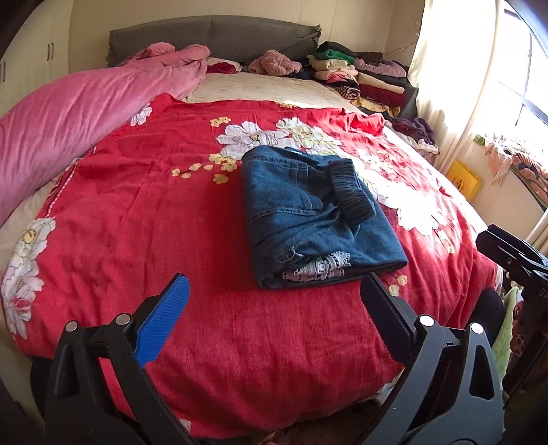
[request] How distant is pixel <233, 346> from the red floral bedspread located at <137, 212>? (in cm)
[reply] 20.0 cm
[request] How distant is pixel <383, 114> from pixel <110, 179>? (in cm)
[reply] 203.5 cm
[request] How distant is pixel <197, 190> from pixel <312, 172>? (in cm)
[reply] 15.9 cm
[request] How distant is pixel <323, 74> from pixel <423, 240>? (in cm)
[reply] 178.7 cm
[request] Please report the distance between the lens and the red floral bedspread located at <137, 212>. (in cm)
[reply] 23.4 cm
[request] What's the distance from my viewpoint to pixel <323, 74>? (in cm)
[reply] 149.5 cm
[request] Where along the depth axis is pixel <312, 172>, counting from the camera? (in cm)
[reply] 26.3 cm
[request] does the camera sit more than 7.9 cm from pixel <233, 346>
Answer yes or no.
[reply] Yes
